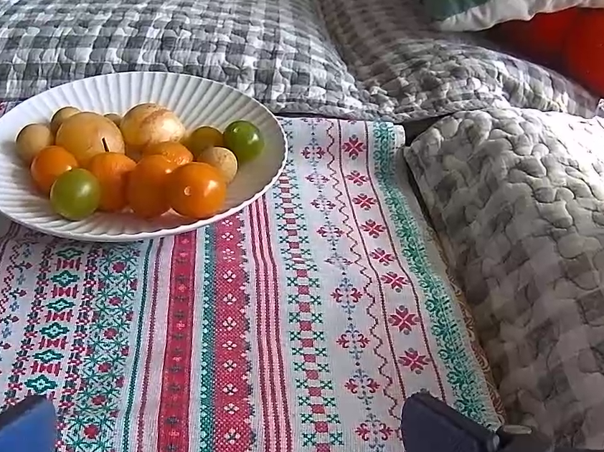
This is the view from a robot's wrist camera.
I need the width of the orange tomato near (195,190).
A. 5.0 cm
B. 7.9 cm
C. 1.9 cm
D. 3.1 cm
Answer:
D
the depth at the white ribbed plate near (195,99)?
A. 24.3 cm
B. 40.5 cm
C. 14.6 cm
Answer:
B
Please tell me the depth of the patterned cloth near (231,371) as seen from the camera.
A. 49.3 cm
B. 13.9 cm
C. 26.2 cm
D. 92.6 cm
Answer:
C
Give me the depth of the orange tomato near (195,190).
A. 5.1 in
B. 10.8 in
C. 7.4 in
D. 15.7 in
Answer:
B
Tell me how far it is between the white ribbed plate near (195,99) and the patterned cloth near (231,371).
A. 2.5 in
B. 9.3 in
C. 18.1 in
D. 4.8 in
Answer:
B
